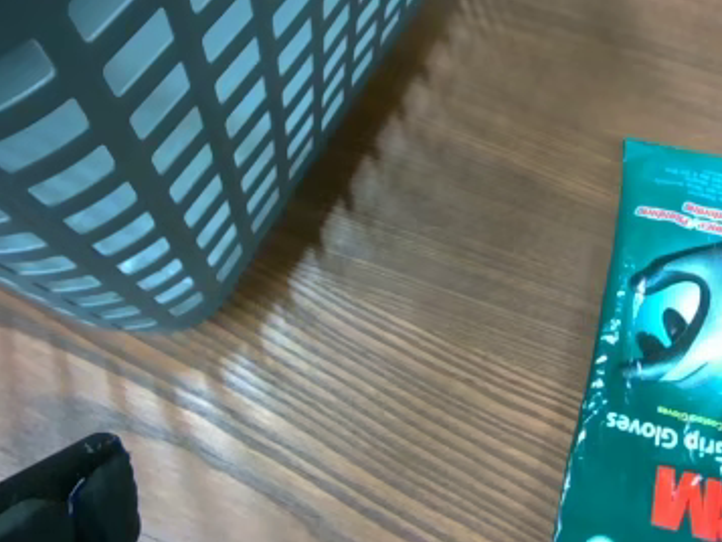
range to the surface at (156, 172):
22.9 centimeters
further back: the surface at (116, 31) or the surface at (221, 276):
the surface at (221, 276)
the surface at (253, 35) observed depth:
23.9 centimeters
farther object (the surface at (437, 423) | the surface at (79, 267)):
the surface at (437, 423)
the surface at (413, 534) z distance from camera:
33.4 centimeters
